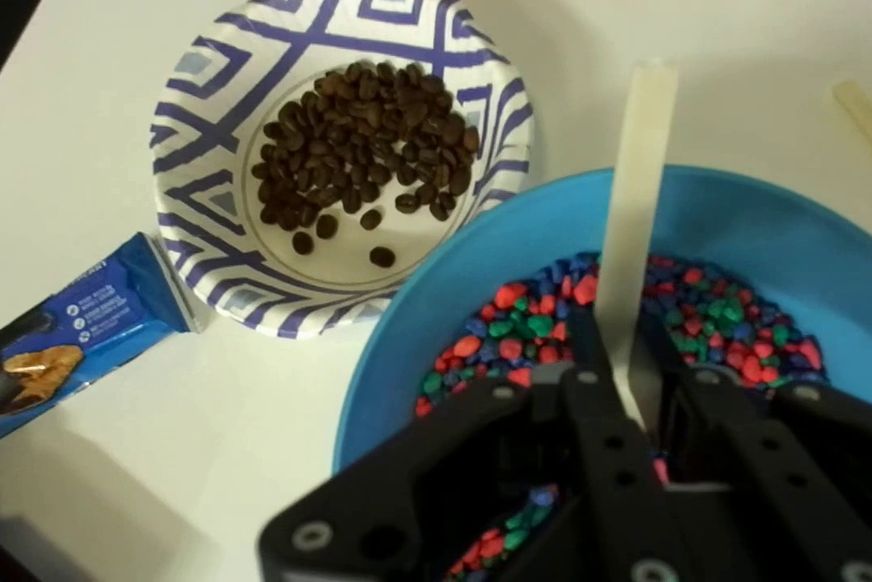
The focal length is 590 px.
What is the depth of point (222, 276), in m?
0.215
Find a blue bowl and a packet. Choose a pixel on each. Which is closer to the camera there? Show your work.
Blue bowl: at (740, 223), depth: about 17.7 cm
Packet: at (119, 308), depth: about 23.4 cm
Comparison: 17.7 < 23.4
Closer: blue bowl
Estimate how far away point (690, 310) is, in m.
0.191
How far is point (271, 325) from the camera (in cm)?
20.7
